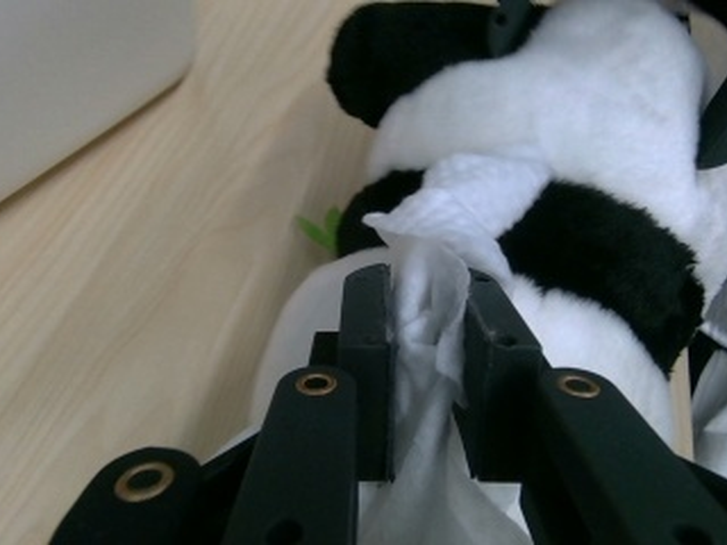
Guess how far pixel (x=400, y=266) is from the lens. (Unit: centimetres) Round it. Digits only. 9
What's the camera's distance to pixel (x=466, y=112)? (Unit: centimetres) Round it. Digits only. 14
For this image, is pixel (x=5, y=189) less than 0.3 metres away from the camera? yes
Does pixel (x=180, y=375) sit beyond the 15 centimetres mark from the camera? yes
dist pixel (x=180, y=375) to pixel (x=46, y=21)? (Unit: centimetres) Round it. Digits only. 14
